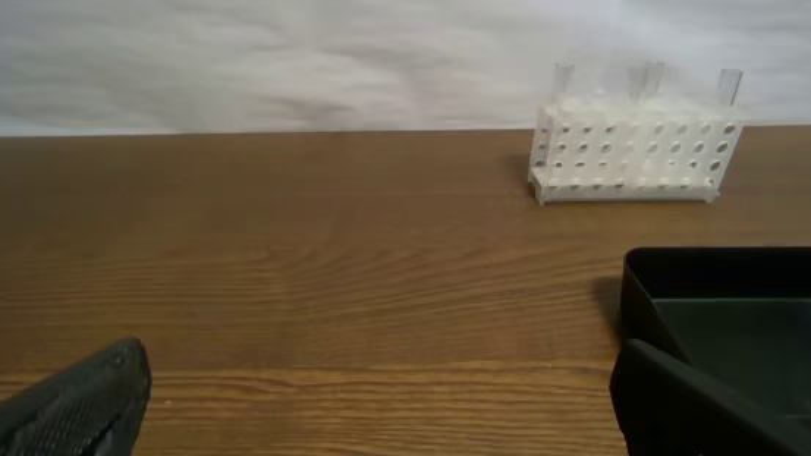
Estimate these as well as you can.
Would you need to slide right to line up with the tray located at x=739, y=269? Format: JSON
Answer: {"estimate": true}
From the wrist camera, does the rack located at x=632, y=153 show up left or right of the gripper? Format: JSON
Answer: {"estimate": "right"}
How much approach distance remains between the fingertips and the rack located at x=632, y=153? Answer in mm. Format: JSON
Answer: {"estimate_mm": 366}
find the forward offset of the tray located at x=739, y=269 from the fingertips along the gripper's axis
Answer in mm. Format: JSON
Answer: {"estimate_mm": 213}
